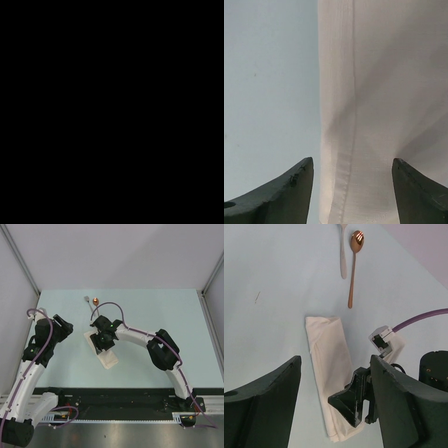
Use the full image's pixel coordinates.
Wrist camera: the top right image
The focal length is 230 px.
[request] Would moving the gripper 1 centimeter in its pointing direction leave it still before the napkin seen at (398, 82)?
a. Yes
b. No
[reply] a
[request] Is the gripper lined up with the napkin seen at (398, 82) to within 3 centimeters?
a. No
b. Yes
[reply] a
